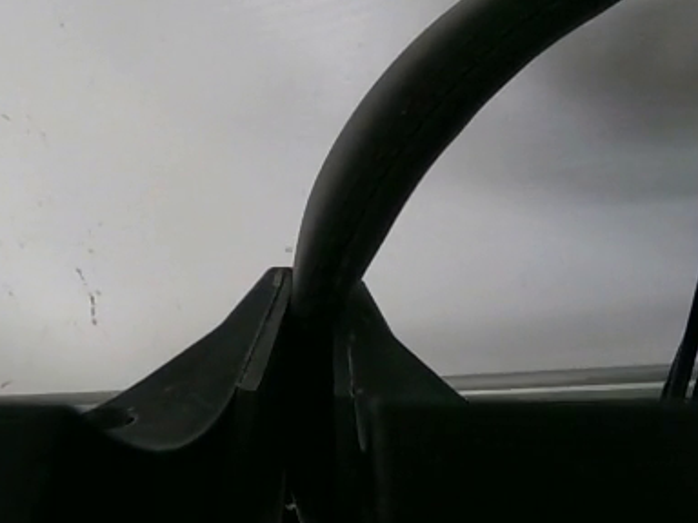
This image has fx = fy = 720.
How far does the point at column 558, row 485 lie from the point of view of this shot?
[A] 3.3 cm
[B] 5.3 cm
[A] 3.3 cm
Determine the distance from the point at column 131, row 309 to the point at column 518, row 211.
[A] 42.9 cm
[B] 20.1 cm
[B] 20.1 cm
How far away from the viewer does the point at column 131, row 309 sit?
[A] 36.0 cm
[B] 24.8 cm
[A] 36.0 cm
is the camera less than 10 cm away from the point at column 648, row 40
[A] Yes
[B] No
[B] No
